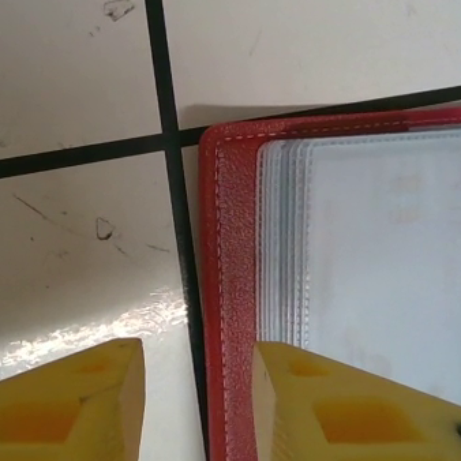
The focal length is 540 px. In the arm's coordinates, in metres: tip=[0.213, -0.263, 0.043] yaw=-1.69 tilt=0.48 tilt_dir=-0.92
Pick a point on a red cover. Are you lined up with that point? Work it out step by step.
Red cover: at (228, 146)
Spot straight below the gripper: (145, 295)
Offset right in the picture ≈ 0.018 m
Offset up in the picture ≈ 0.035 m
Picture right, in the arm's axes = (cos(yaw), sin(yaw)) = (cos(-1.69), sin(-1.69)) = (-0.119, -0.993)
Picture up, in the arm's axes = (-sin(yaw), cos(yaw)) = (0.993, -0.119)
Move = offset right * picture right + offset up * picture up = 0.018 * (-0.119, -0.993) + 0.035 * (0.993, -0.119) = (0.033, -0.022) m
Target = tip + move = (0.213, -0.263) + (0.033, -0.022) = (0.246, -0.285) m
Distance to move = sqrt(0.033^2 + (-0.022)^2) = 0.040 m
Lined up (within 0.02 m)? 0.040 >= 0.02, so no
